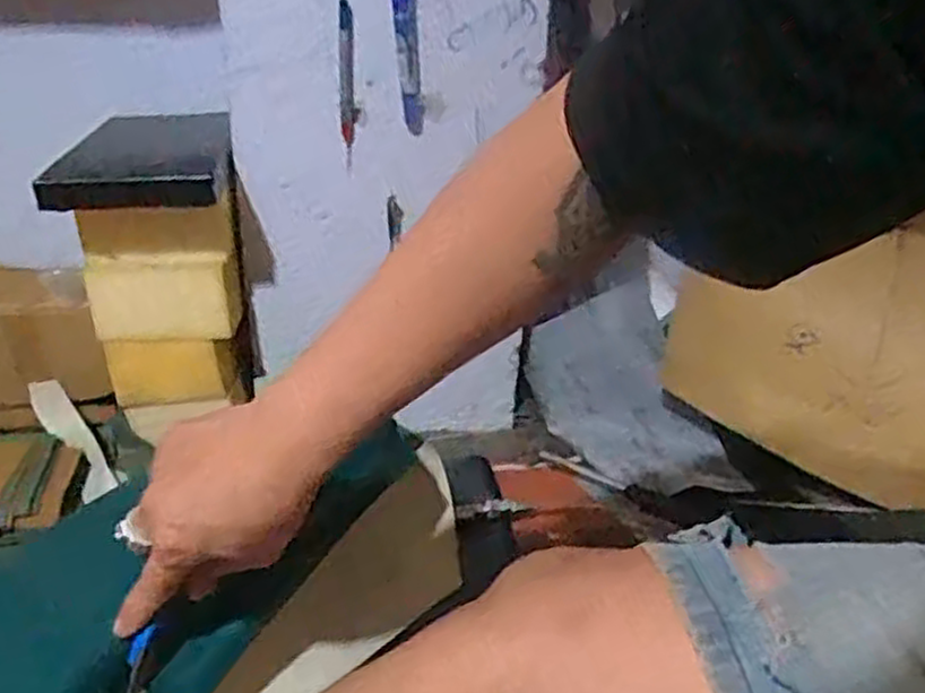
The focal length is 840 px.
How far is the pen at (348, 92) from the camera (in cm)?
84.2
